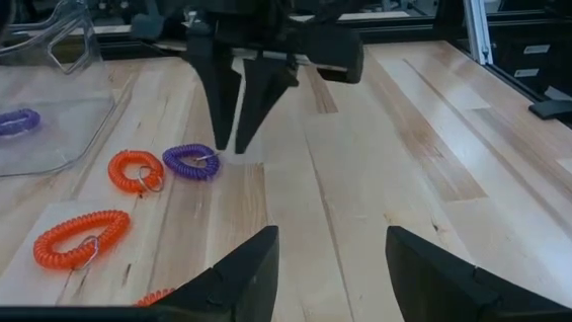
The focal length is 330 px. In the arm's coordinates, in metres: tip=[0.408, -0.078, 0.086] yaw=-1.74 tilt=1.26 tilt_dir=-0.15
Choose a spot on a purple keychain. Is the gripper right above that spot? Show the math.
Purple keychain: at (197, 151)
Going straight down, the gripper lands: below the picture
Gap right in the picture ≈ -0.114 m
Gap up in the picture ≈ 0.187 m
Picture right, in the arm's axes = (cos(yaw), sin(yaw)) = (cos(-1.74), sin(-1.74)) = (-0.168, -0.986)
Picture up, in the arm's axes = (-sin(yaw), cos(yaw)) = (0.986, -0.168)
Move = gap right × picture right + gap up × picture up = -0.114 × (-0.168, -0.986) + 0.187 × (0.986, -0.168) = (0.204, 0.081) m
Target = tip + move = (0.408, -0.078) + (0.204, 0.081) = (0.612, 0.003) m
Distance to move = √(0.204² + 0.081²) = 0.219 m
Lined up (within 0.02 m)? 0.219 ≥ 0.02, so no
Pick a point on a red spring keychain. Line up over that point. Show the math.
Red spring keychain: at (151, 182)
Going straight down, the gripper lands: below the picture
Gap right in the picture ≈ -0.143 m
Gap up in the picture ≈ 0.143 m
Picture right, in the arm's axes = (cos(yaw), sin(yaw)) = (cos(-1.74), sin(-1.74)) = (-0.168, -0.986)
Picture up, in the arm's axes = (-sin(yaw), cos(yaw)) = (0.986, -0.168)
Move = gap right × picture right + gap up × picture up = -0.143 × (-0.168, -0.986) + 0.143 × (0.986, -0.168) = (0.165, 0.117) m
Target = tip + move = (0.408, -0.078) + (0.165, 0.117) = (0.573, 0.039) m
Distance to move = √(0.165² + 0.117²) = 0.202 m
Already lined up (within 0.02 m)? 0.202 ≥ 0.02, so no
